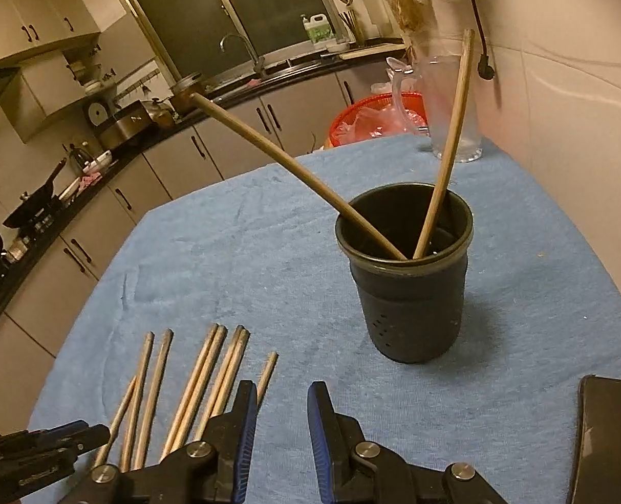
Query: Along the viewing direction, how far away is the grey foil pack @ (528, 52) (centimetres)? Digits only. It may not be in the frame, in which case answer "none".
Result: none
Query: Say the depth of the point at (176, 226). [centimetres] Digits only.
Result: 51.0
Query: Find any worktop and give the pixel. It may not be in the frame, in which case answer "none".
Result: (530, 264)
Query: I need the actual distance from the point at (380, 183) to the point at (102, 354), not the on-screen one. [centimetres] Digits only.
Result: 42.4
